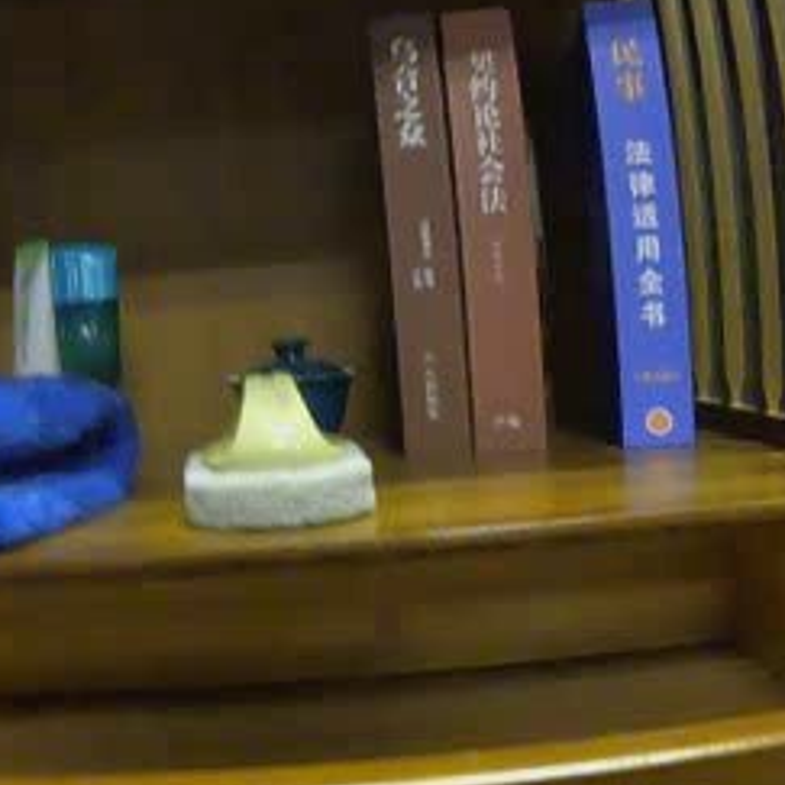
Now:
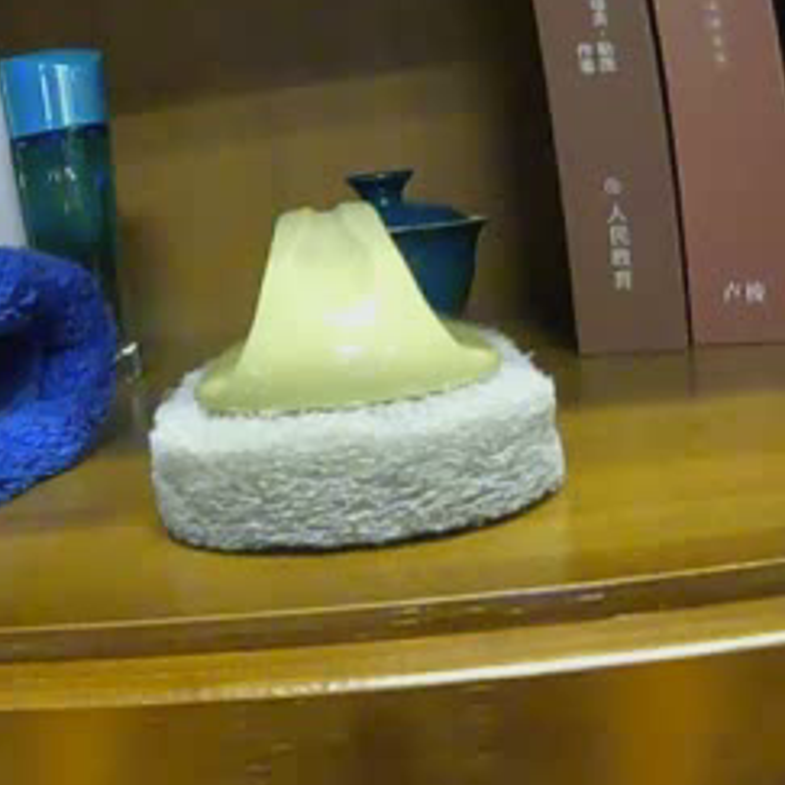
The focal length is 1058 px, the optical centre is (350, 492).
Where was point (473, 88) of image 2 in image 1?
[347, 276]
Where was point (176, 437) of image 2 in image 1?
[197, 480]
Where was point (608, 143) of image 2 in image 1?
[428, 331]
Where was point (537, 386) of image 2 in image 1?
[362, 464]
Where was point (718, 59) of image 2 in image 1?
[497, 276]
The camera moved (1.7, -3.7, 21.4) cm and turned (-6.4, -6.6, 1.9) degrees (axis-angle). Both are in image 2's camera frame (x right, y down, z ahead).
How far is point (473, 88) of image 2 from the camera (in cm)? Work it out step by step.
Match in image 1: (347, 276)
Lens distortion: too large to triangulate
Estimated depth ≈ 43.4 cm
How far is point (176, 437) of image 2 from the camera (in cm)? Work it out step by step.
Match in image 1: (197, 480)
Lens distortion: too large to triangulate
Estimated depth ≈ 17.7 cm
